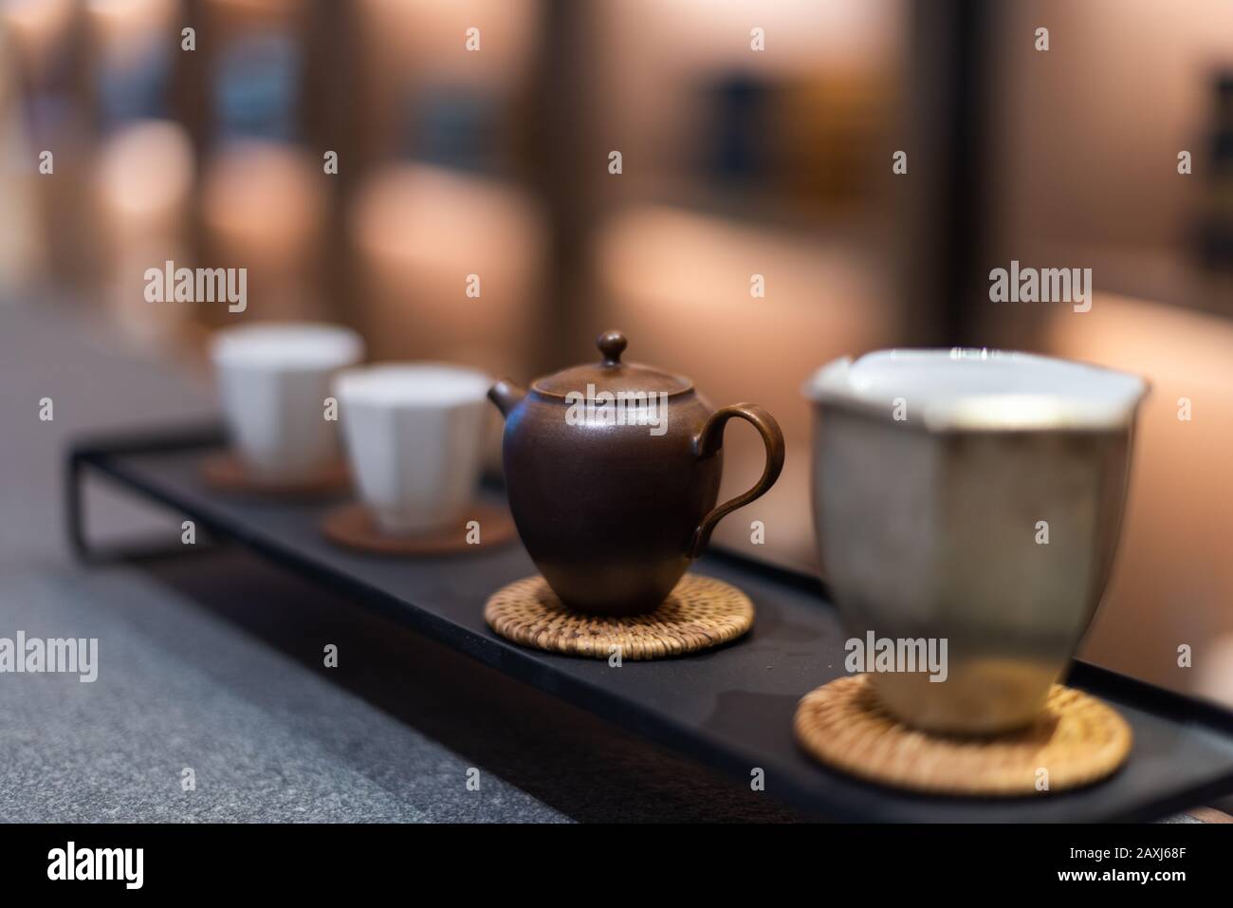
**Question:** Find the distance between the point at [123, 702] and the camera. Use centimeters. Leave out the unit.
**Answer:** 85.9

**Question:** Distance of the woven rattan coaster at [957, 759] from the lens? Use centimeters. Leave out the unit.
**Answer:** 64.7

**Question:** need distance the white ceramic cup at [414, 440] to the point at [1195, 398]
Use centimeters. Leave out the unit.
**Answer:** 48.3

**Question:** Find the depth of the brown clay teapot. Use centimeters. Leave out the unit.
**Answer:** 73.0

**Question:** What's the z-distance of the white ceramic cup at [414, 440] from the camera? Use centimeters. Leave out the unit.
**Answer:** 86.8

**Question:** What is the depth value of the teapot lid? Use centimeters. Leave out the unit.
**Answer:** 75.2

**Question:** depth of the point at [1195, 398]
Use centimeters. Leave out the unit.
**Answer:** 117.5

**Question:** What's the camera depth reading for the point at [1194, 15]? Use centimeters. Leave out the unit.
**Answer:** 112.8

